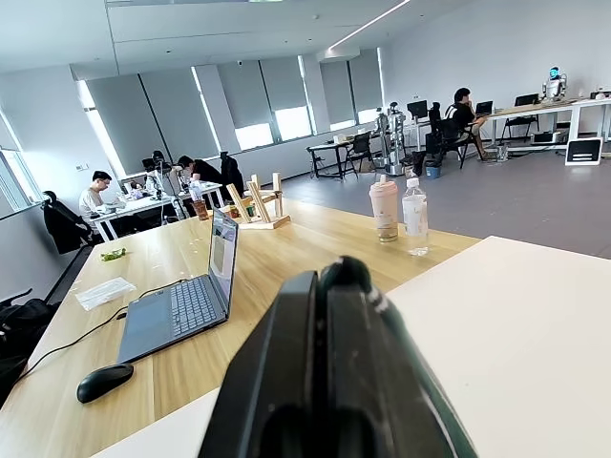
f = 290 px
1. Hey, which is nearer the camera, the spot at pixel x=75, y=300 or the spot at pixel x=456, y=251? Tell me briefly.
The spot at pixel x=456, y=251, by the look of it.
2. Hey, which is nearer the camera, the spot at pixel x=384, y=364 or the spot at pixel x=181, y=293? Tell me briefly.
The spot at pixel x=384, y=364, by the look of it.
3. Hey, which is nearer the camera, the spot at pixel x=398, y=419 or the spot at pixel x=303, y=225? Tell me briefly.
The spot at pixel x=398, y=419, by the look of it.
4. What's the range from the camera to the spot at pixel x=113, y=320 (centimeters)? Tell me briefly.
Roughly 73.0 cm.
